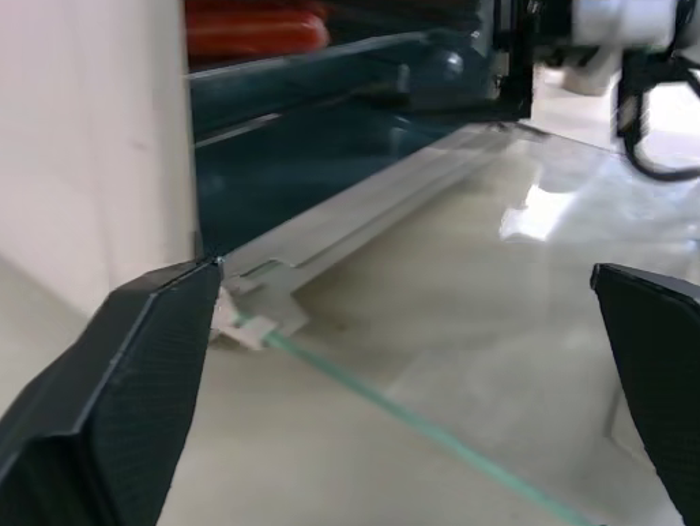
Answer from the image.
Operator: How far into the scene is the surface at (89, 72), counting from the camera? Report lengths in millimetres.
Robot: 132mm
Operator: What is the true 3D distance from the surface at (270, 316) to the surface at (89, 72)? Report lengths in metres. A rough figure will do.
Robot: 0.09m
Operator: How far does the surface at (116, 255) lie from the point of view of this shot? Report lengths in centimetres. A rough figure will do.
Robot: 16cm
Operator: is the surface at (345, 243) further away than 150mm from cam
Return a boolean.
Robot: true
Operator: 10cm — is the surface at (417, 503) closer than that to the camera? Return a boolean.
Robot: false
